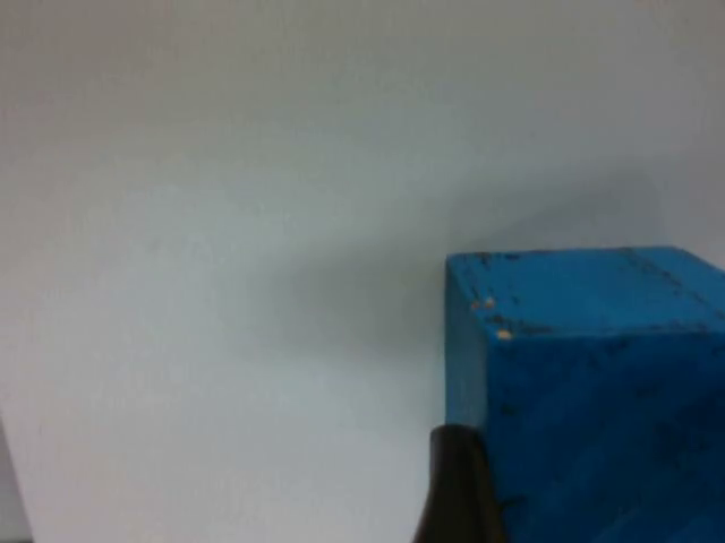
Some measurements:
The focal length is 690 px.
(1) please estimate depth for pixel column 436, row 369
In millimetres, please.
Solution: Pixel column 436, row 369 sits about 157 millimetres away.
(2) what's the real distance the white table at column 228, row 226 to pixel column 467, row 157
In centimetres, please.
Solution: Straight line: 5.2 centimetres.
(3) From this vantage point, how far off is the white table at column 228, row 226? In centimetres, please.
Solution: That's 14.6 centimetres.
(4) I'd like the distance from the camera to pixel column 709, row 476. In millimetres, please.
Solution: 107 millimetres.
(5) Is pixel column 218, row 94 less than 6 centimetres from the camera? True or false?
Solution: false
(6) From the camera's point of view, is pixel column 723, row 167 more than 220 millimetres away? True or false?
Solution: false
